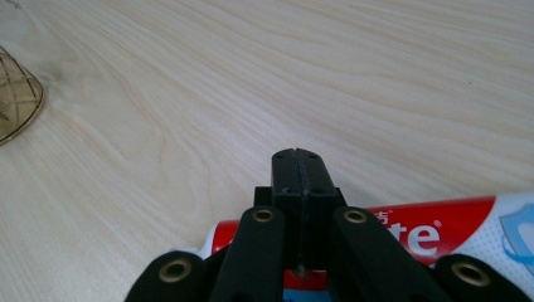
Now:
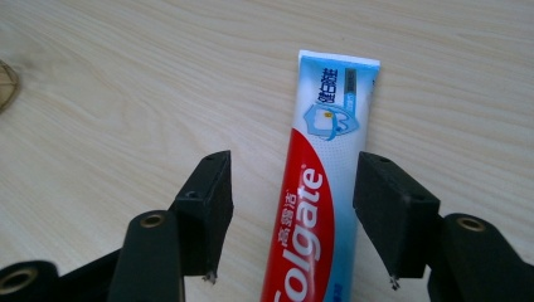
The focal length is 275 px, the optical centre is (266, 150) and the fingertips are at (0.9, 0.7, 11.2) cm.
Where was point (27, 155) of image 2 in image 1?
[35, 201]
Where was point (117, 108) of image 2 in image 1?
[153, 149]
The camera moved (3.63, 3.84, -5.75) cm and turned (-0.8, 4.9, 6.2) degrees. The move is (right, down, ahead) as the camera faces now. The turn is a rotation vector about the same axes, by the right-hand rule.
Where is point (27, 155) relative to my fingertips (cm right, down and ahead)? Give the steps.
Match in image 1: (35, 201)
Lens distortion: small
With the camera's turn undone = (35, 201) rotated by (0.8, -4.9, -6.2) degrees = (0, 229)
Shift in y = 229 - 155 = 74 px
Pixels from centre = 229 - 150 = 79 px
Depth = (focal length * move down - pixels from centre * move ahead) / shift = (275 * 3.84 - 79 * (-5.75)) / 74 = (1056 - (-454.25)) / 74 = 1510.25 / 74 = 20.4 cm
Right of the camera: about -18.0 cm
Down from the camera: about 0.3 cm
Offset = (right, down, depth) - fingertips = (-18.0, 0.3, 20.4) - (0.9, 0.7, 11.2) = (-18.9, -0.4, 9.2) cm
Would closing now pinch that exact spot? no
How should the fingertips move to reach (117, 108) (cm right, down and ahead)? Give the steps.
Match in image 1: (153, 149)
Lens distortion: small
With the camera's turn undone = (153, 149) rotated by (0.8, -4.9, -6.2) degrees = (125, 159)
Shift in y = 159 - 108 = 51 px
Pixels from centre = 159 - 150 = 9 px
Depth = (focal length * move down - pixels from centre * move ahead) / shift = (275 * 3.84 - 9 * (-5.75)) / 51 = (1056 - (-51.75)) / 51 = 1107.75 / 51 = 21.7 cm
Right of the camera = (x - centre x) * depth / focal length = (117 - 266) * 21.7 / 275 = -11.8 cm
Down from the camera = (y - centre y) * depth / focal length = (108 - 150) * 21.7 / 275 = -3.3 cm
Offset = (right, down, depth) - fingertips = (-11.8, -3.3, 21.7) - (0.9, 0.7, 11.2) = (-12.7, -4.0, 10.5) cm
Would closing now pinch that exact spot? no
